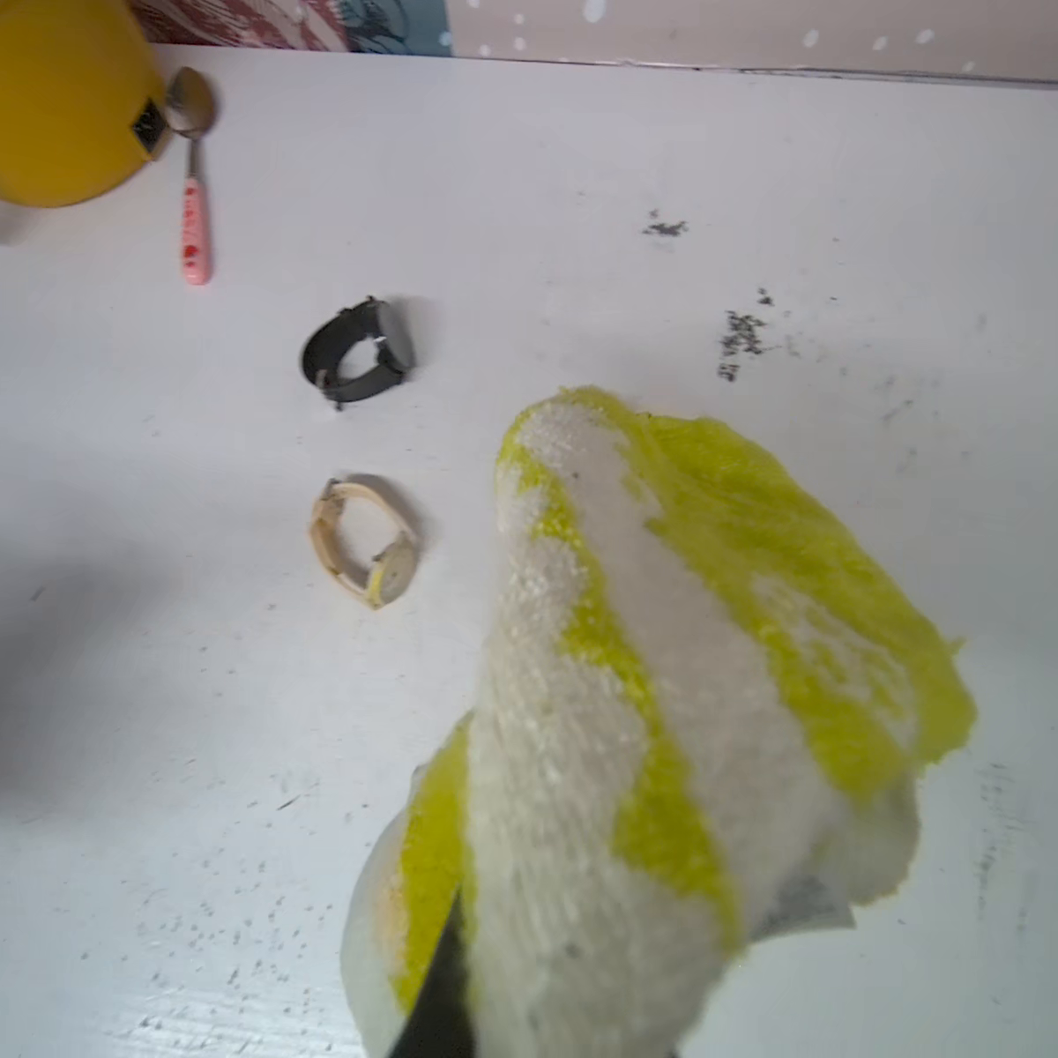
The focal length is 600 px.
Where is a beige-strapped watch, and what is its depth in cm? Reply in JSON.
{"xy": [374, 585], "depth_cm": 30.3}
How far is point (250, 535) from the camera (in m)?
0.34
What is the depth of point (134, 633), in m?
0.33
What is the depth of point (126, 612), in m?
0.33
